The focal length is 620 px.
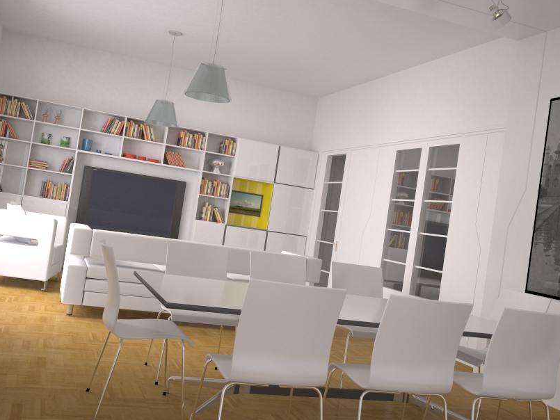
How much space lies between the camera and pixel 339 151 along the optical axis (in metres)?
10.0

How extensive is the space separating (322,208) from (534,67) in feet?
16.3

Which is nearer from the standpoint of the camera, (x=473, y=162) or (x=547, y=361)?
(x=547, y=361)

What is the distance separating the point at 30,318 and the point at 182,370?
8.89 ft

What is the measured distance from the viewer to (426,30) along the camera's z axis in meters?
6.83

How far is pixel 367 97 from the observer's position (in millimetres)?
9410

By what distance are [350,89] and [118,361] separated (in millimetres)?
6729

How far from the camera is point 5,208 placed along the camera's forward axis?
9029 mm

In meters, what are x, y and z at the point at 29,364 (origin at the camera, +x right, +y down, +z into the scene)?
(-1.67, 1.03, 4.07)

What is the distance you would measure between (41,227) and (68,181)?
2.85 metres

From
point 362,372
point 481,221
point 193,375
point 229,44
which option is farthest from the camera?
point 229,44

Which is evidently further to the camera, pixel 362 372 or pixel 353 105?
pixel 353 105

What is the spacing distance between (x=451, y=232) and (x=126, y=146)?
214 inches

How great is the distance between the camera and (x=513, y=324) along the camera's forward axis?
3.20 metres

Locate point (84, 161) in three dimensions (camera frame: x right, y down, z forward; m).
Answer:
(-3.12, -0.77, 9.69)

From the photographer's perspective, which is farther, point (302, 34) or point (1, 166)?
point (1, 166)

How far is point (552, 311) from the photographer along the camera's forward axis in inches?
212

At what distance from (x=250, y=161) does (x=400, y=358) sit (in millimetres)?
7562

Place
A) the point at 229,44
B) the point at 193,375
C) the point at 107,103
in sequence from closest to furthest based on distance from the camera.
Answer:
the point at 193,375 → the point at 229,44 → the point at 107,103

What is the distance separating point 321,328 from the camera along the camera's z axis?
286cm

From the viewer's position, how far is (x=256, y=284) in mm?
2690

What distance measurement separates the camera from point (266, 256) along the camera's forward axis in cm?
489

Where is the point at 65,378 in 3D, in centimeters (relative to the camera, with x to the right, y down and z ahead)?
(-136, 107, 390)
